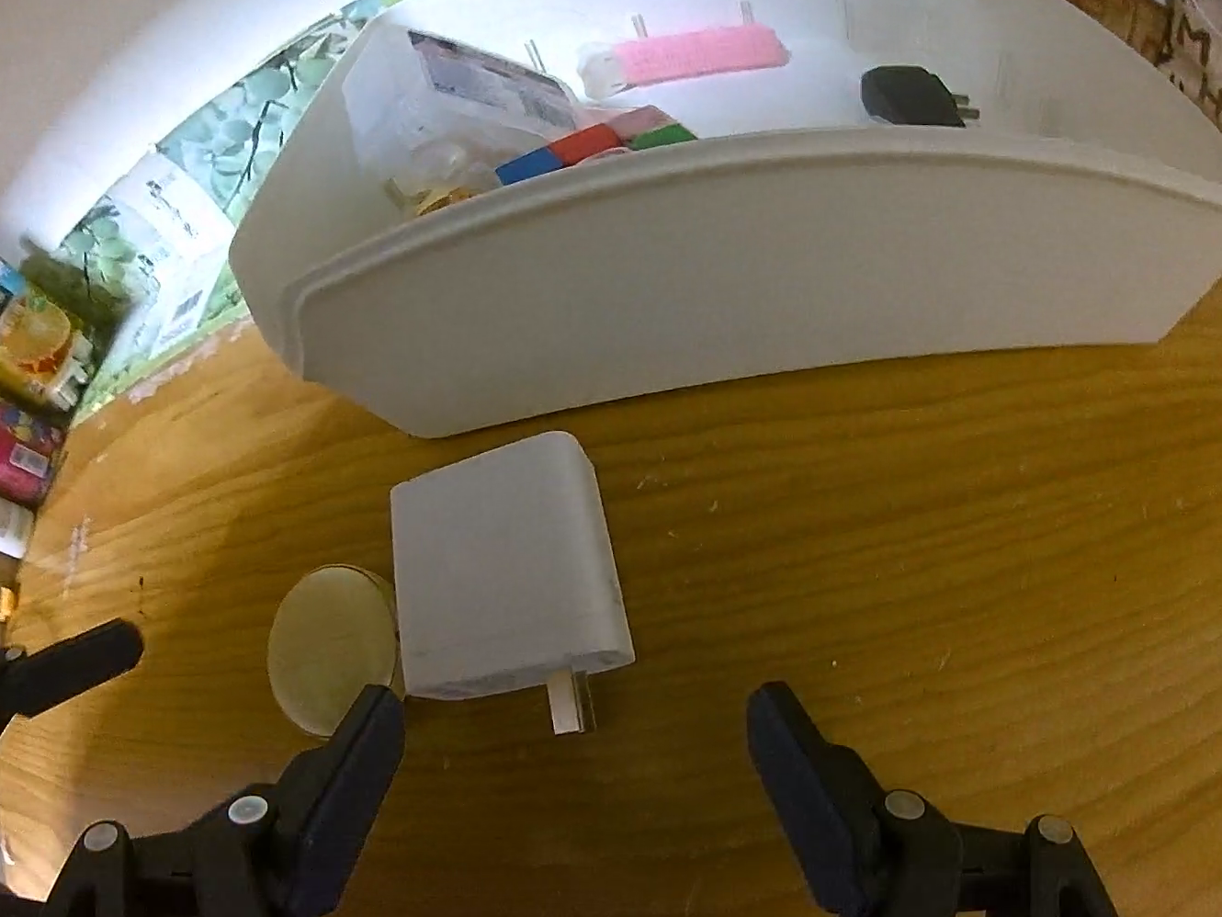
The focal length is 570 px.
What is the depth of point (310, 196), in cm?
14.2
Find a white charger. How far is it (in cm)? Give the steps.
Location: (505, 561)
Edges: (398, 617), (615, 570)
Span in the image = sqrt((615 - 398)^2 + (617 - 570)^2) = 222 px
Actual span ≈ 5.3 cm
Depth = focal length * actual span / span in the image = 570 * 5.3 / 222 = 13.6 cm
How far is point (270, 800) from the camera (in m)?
0.072
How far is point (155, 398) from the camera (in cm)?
26.5
